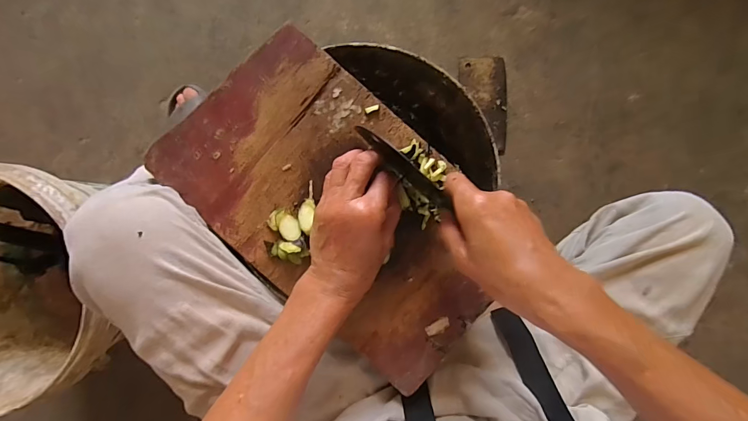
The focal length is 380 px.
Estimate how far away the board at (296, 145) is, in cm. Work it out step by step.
Edges: (232, 70), (489, 303)
Physical size ≈ 35.6 cm
Apparent size = √((489 - 232)² + (303 - 70)²) = 347 px
Depth = focal length · physical size / apparent size = 380 · 35.6 / 347 = 39.0 cm
